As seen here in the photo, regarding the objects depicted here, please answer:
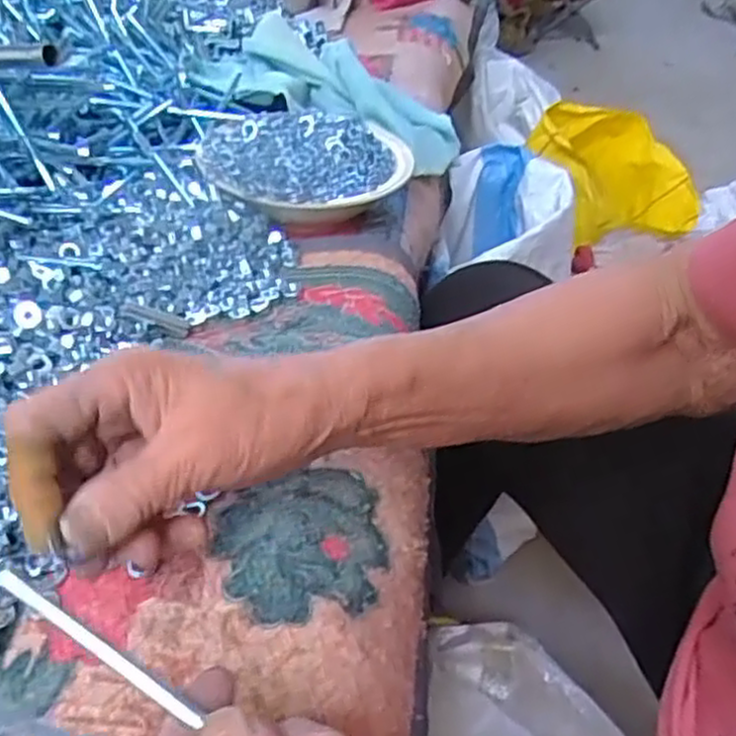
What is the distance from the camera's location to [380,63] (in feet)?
3.173

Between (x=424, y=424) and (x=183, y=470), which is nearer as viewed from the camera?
(x=183, y=470)

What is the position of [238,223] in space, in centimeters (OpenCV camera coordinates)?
(-9.5, -10.7, 56.1)

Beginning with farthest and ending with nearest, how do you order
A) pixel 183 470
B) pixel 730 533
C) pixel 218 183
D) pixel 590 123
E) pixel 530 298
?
pixel 590 123, pixel 218 183, pixel 530 298, pixel 730 533, pixel 183 470

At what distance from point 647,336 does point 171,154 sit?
405 mm

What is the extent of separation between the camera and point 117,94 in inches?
24.84

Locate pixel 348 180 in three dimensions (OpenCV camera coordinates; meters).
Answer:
(-0.015, -0.145, 0.589)

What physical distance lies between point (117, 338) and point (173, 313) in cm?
4.4

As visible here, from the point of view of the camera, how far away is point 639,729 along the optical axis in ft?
2.565

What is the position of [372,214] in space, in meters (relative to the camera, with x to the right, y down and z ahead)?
(0.004, -0.126, 0.624)

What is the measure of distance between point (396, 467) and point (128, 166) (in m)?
0.329

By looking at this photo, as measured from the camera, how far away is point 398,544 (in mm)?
385

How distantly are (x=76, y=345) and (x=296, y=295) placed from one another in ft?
0.479

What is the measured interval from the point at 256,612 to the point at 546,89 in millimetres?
1287

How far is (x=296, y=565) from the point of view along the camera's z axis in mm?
343

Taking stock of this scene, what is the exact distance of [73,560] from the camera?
27.3 centimetres

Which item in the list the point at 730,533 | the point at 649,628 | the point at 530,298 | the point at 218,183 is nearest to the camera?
the point at 730,533

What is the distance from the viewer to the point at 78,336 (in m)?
0.446

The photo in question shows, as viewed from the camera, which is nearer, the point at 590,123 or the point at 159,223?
the point at 159,223

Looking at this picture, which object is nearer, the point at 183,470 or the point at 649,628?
the point at 183,470

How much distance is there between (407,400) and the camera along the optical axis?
0.335m

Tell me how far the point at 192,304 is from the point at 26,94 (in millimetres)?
200

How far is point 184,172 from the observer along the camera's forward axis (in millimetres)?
591
